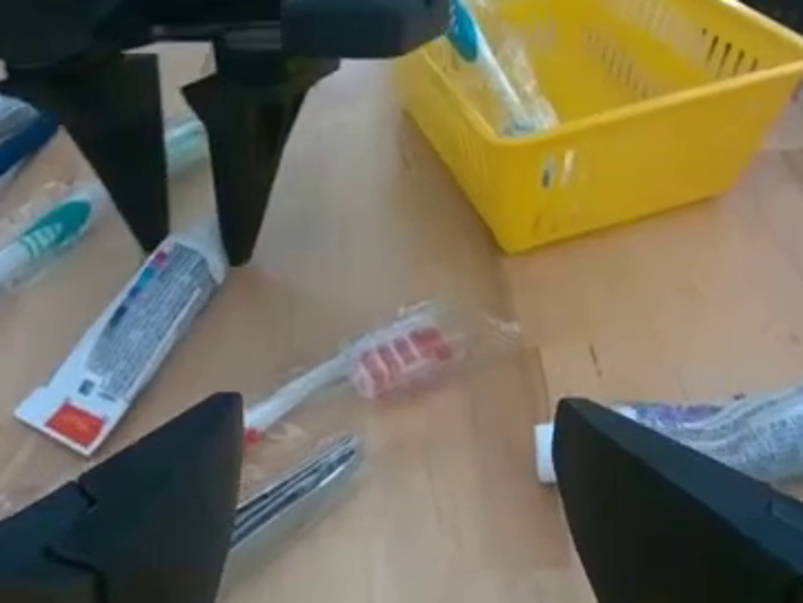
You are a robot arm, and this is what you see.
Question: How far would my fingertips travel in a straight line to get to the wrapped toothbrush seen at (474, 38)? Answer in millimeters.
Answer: 220 millimeters.

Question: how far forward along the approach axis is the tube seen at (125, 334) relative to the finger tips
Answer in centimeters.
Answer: 12.8 centimeters.

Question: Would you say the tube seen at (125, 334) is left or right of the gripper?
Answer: Left.

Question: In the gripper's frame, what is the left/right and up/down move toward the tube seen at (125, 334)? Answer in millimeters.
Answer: Left by 85 millimeters, down by 41 millimeters.

